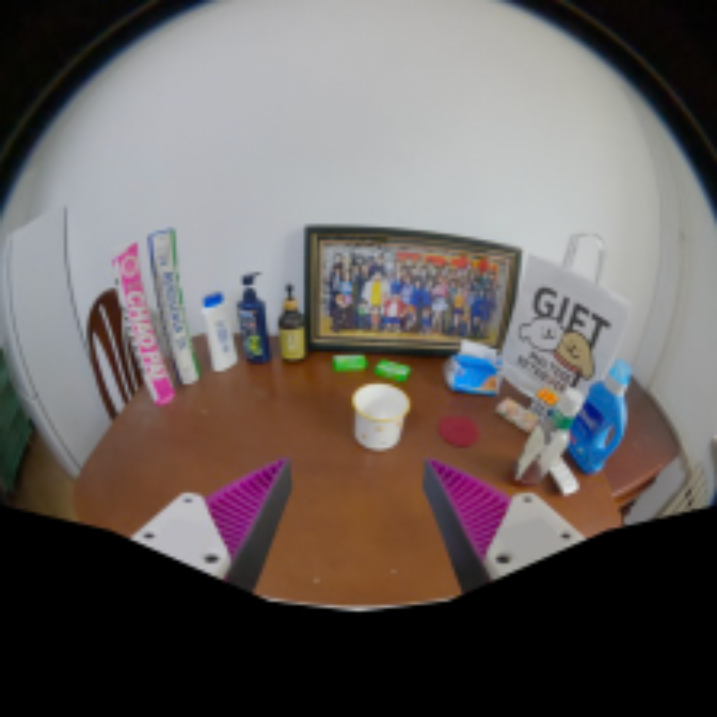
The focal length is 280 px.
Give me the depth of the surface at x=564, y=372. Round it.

approximately 0.53 metres

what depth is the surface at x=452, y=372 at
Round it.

approximately 0.64 metres

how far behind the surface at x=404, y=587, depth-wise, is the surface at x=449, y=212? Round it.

approximately 0.39 metres

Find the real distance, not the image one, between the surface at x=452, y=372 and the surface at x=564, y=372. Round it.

approximately 0.29 metres

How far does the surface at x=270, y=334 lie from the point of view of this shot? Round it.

approximately 0.85 metres

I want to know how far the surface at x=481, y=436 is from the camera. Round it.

approximately 0.53 metres

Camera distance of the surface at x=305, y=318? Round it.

approximately 0.73 metres

